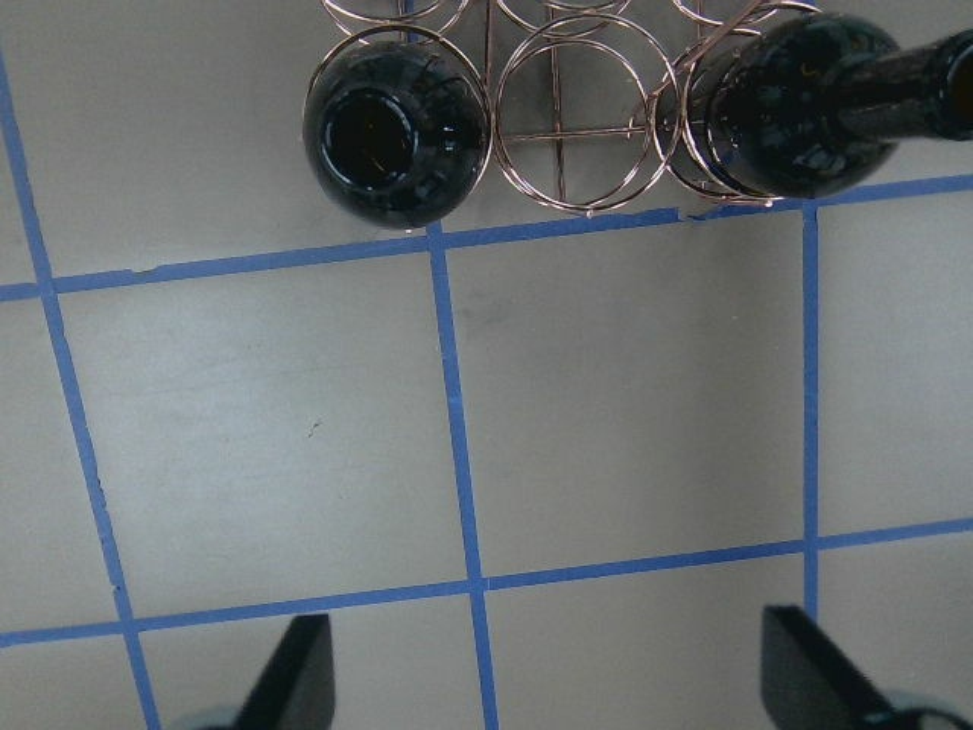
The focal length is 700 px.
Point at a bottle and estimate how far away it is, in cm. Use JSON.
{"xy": [397, 122], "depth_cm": 18.2}
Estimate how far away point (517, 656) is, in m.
0.507
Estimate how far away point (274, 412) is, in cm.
46.0
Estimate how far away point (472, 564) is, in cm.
48.9
